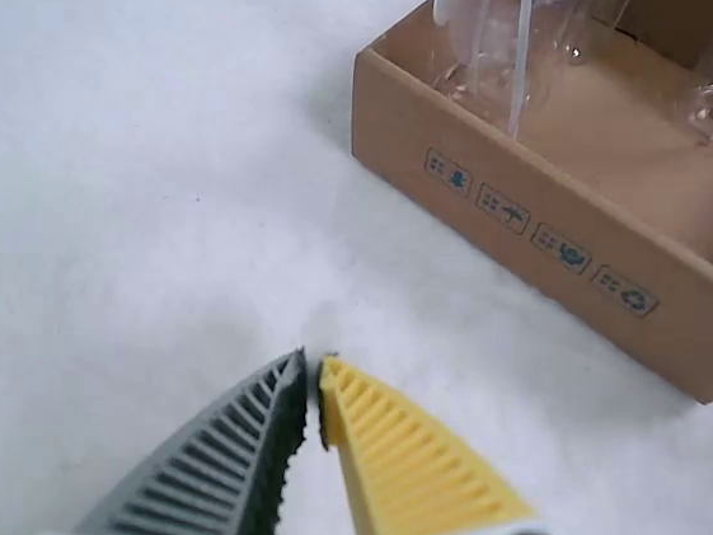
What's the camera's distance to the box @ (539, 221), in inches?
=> approx. 6.8 inches
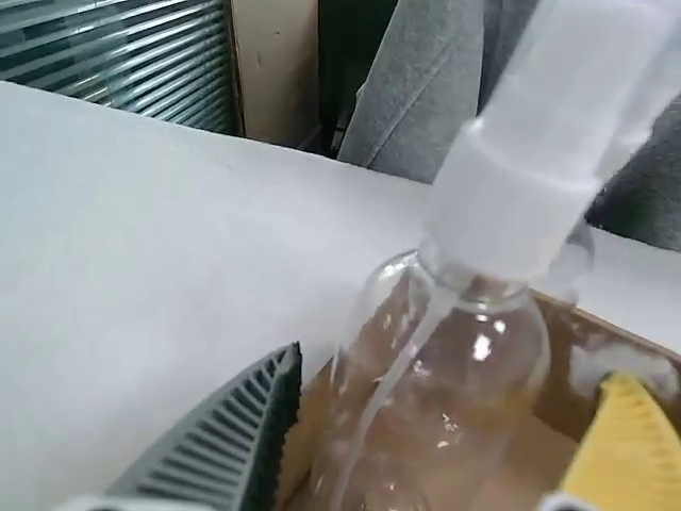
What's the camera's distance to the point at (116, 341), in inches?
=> approx. 7.9 inches
